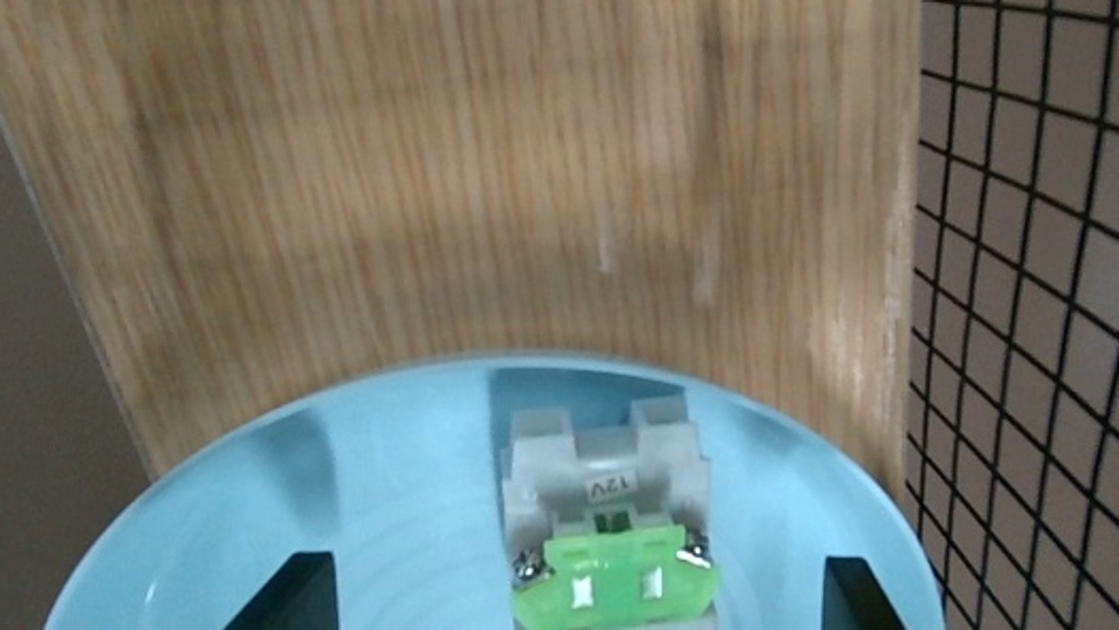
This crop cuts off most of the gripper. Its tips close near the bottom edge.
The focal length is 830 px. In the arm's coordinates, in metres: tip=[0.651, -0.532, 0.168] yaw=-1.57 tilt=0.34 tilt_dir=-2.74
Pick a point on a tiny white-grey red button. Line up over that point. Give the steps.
Tiny white-grey red button: at (603, 618)
Where the gripper would land: (580, 602)
Error right in the image ≈ 0.003 m
Error up in the image ≈ 0.010 m
Image right, in the arm's axes = (cos(yaw), sin(yaw)) = (cos(-1.57), sin(-1.57)) = (0.001, -1.000)
Image up, in the arm's axes = (-sin(yaw), cos(yaw)) = (1.000, 0.001)
Move = error right × image right + error up × image up = 0.003 × (0.001, -1.000) + 0.010 × (1.000, 0.001) = (0.010, -0.003) m
Target = tip + move = (0.651, -0.532) + (0.010, -0.003) = (0.661, -0.535) m
Length of the move = √(0.010² + (-0.003)²) = 0.010 m
Already lined up (within 0.02 m)? 0.010 < 0.02, so yes
